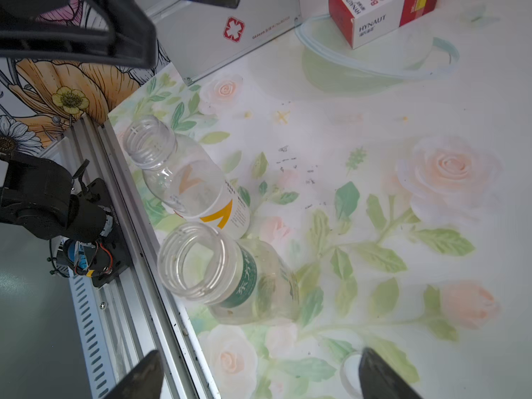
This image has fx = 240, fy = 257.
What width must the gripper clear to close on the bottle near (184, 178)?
Roughly 6.0 cm
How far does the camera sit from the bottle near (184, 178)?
Roughly 21.9 cm
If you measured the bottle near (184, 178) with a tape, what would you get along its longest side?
Roughly 17.3 cm
